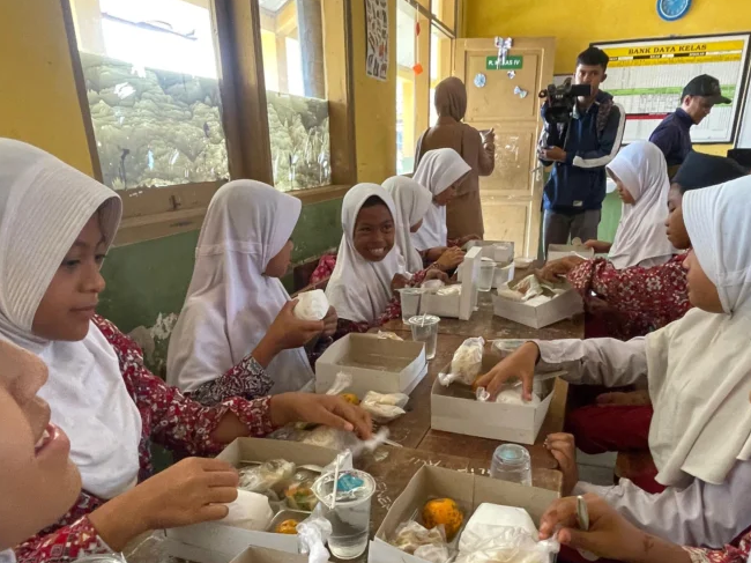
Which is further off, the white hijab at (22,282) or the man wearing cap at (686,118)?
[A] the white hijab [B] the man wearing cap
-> B
